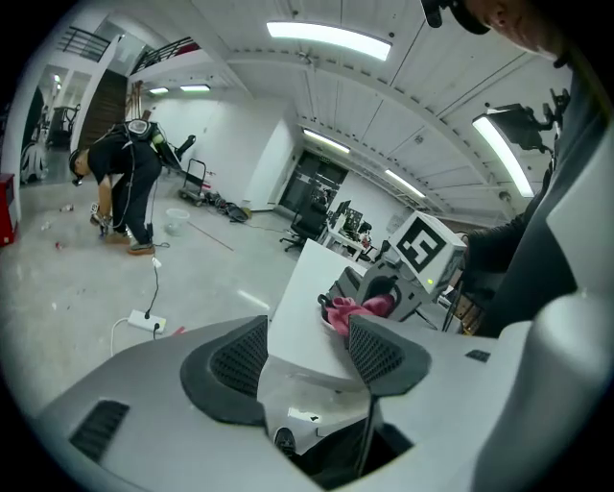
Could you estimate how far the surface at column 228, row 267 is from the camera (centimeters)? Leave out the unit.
147.5

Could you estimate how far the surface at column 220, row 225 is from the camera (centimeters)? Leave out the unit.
225.2

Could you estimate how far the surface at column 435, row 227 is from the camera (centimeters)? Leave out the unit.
13.2

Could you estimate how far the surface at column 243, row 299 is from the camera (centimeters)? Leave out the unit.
120.3

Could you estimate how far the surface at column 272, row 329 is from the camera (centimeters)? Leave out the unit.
24.4

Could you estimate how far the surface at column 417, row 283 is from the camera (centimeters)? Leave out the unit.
16.9

